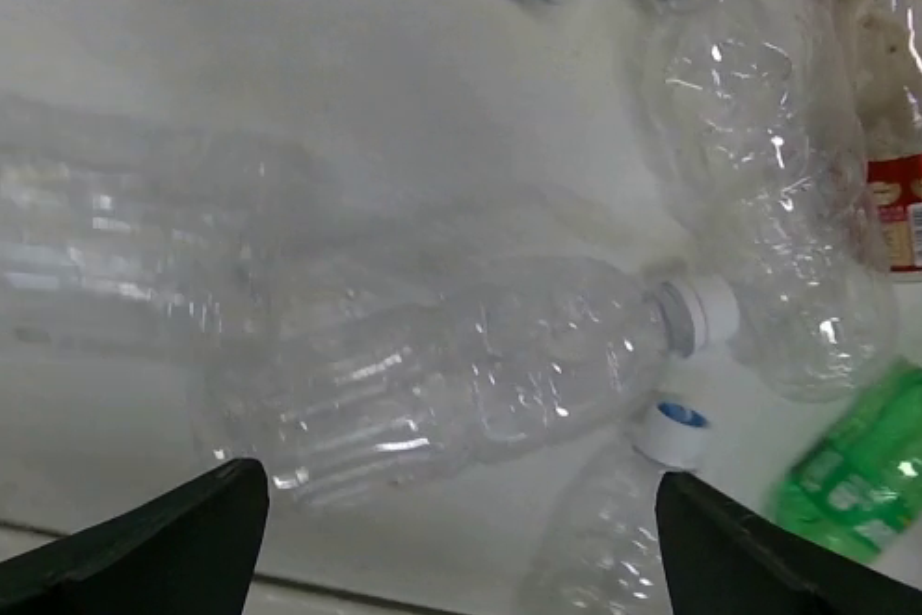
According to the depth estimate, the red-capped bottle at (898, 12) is 24.8 cm from the camera.
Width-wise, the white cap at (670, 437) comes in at 3.2 cm.
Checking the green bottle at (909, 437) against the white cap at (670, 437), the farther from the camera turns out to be the green bottle.
